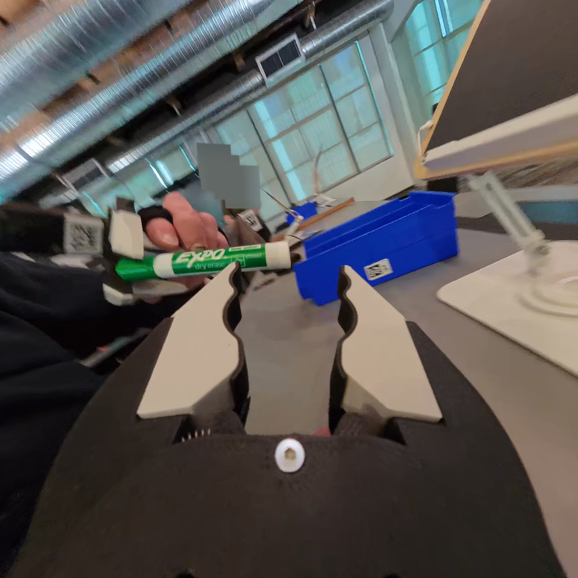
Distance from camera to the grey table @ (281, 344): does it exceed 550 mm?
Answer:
No
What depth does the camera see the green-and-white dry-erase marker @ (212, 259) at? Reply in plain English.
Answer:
I'd estimate 160 mm.
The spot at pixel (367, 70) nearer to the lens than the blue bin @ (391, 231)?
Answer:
No
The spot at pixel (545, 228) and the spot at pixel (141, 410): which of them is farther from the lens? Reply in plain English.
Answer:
The spot at pixel (545, 228) is more distant.
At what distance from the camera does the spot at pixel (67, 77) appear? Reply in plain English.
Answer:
I'd estimate 2229 mm.
